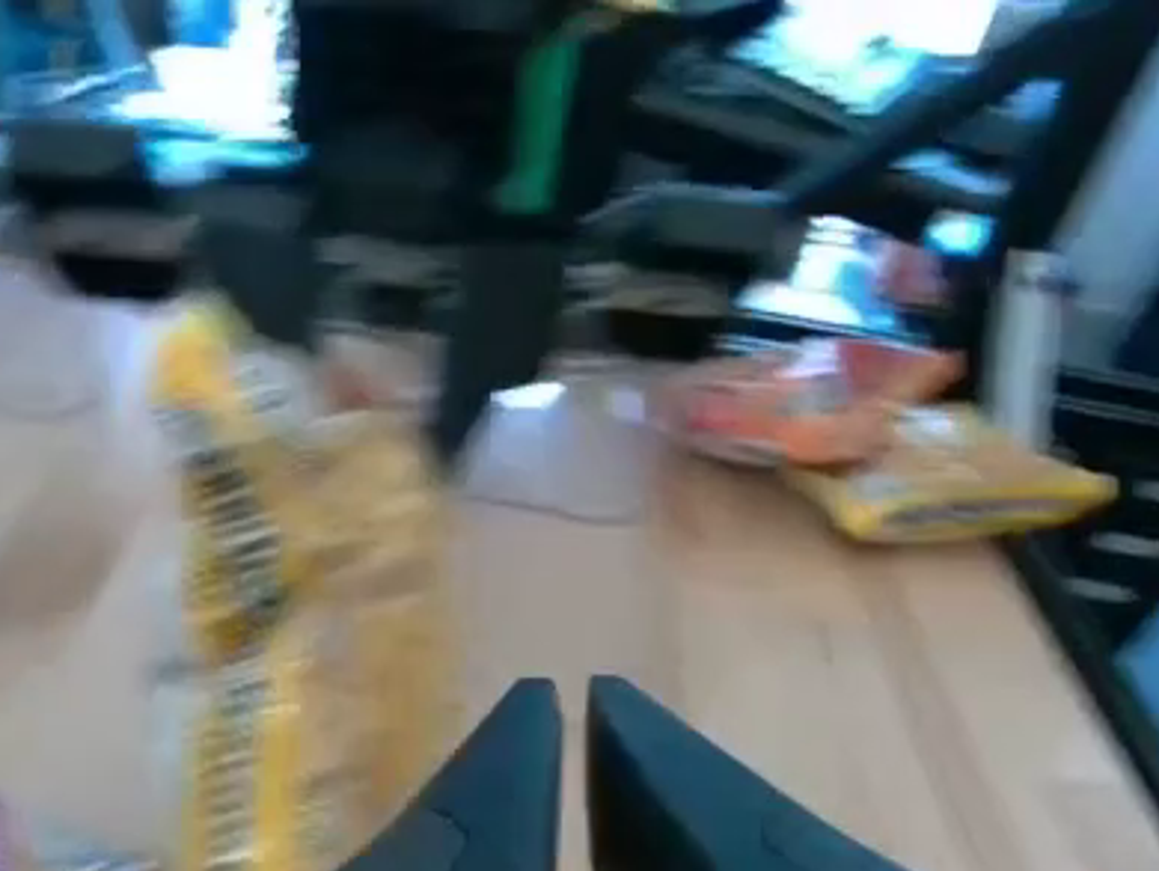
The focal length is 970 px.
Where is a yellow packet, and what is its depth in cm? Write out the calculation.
Position in the image: (952, 489)
Edges: (796, 487), (1059, 463)
Apparent span = √((1059 − 796)² + (487 − 463)²) = 264 px
Physical span ≈ 13.3 cm
Depth = focal length × physical span / apparent span = 970 × 13.3 / 264 = 48.9 cm
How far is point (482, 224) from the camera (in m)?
0.24
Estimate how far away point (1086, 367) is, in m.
0.67
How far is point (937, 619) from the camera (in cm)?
45.4
